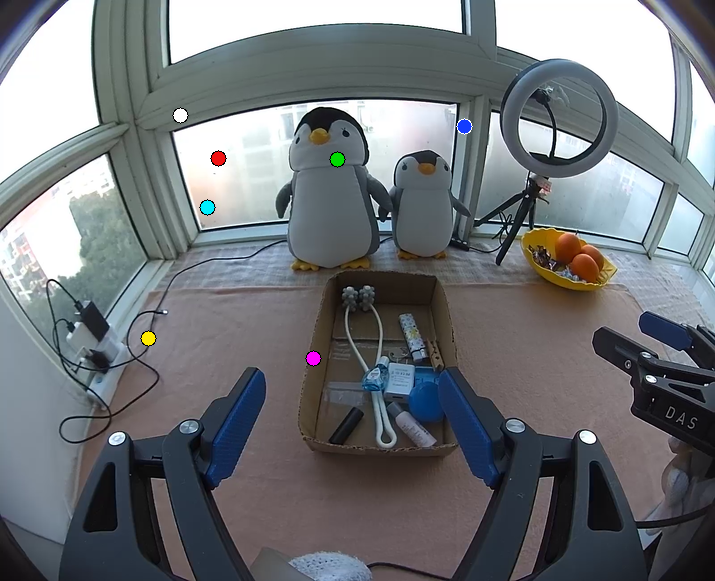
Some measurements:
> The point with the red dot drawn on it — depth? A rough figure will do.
511 mm from the camera.
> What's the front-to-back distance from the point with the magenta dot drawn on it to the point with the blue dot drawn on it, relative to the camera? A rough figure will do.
Looks like 118 mm.
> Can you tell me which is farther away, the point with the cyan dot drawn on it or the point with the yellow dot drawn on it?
That's the point with the cyan dot drawn on it.
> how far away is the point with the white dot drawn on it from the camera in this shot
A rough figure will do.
Close to 386 mm.
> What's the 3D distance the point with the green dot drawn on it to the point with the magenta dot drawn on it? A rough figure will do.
approx 314 mm
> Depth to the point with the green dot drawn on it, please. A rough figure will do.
The camera is 416 mm from the point with the green dot drawn on it.
